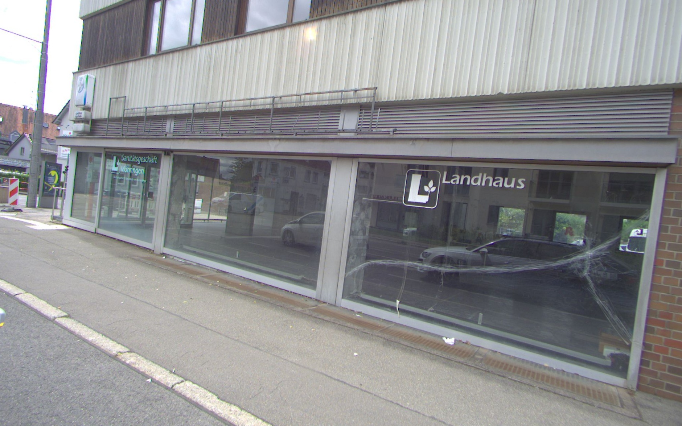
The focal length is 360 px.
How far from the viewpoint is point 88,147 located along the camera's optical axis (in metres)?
9.82

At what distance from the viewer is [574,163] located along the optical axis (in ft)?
13.2

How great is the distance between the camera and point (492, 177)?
4.54m

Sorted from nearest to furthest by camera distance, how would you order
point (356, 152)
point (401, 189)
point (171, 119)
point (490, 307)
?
point (356, 152), point (490, 307), point (171, 119), point (401, 189)

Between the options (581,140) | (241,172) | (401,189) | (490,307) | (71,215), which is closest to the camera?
(581,140)

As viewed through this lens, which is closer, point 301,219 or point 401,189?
point 301,219

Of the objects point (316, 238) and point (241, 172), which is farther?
point (241, 172)

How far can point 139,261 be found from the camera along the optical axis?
7.37m

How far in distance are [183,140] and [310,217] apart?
18.9ft

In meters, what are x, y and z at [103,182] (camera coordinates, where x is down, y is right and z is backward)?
(-0.81, -6.56, -9.91)

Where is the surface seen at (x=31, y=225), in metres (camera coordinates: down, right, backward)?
(0.35, -9.17, -10.60)

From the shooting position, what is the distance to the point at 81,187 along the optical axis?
421 inches

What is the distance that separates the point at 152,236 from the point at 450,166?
861 centimetres

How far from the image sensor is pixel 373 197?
615 cm

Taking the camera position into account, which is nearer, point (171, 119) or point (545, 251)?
point (171, 119)

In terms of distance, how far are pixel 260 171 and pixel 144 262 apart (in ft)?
21.0

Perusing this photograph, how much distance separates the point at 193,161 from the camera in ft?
43.6

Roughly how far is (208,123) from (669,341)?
309 inches

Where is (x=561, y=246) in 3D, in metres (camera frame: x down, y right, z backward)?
(1.20, 8.13, -13.17)

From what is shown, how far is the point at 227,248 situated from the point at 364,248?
190 inches

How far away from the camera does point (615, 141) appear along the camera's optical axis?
3569 millimetres

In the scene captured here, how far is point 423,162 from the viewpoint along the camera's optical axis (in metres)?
4.98

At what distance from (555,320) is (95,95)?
12346 mm
